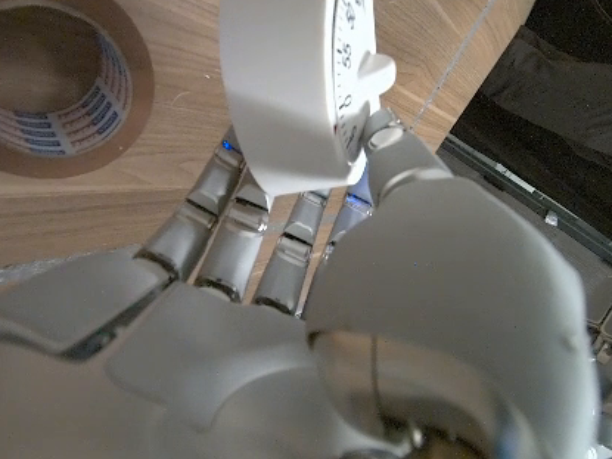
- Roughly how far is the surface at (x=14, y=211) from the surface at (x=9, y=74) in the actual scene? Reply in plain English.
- 0.100m
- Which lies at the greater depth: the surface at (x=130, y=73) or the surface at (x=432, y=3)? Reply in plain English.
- The more distant is the surface at (x=432, y=3).
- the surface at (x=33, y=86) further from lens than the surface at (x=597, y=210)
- no
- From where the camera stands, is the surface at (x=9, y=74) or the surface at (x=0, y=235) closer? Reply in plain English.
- The surface at (x=9, y=74) is nearer.
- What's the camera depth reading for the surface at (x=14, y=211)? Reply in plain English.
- The surface at (x=14, y=211) sits about 0.248m away.
